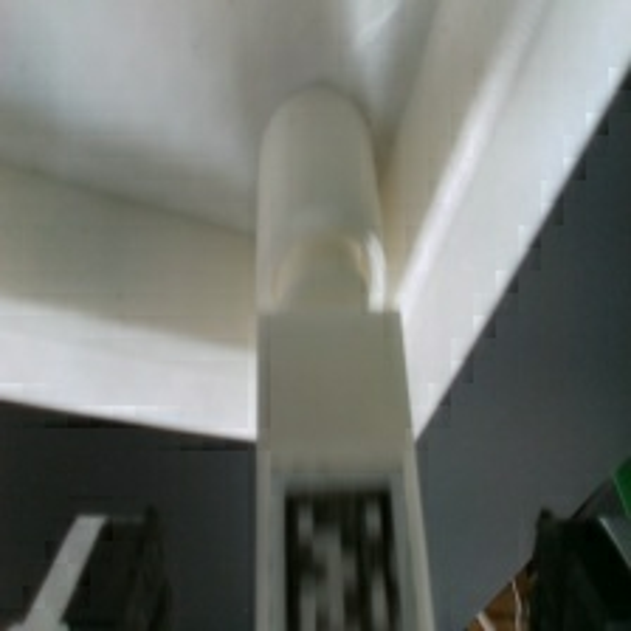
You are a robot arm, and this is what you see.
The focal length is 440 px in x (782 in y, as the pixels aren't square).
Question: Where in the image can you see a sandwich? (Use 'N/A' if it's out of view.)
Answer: N/A

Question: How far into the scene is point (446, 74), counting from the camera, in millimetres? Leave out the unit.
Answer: 99

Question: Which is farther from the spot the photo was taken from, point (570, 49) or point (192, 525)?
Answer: point (192, 525)

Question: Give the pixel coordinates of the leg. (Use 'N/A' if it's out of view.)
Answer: (339, 395)

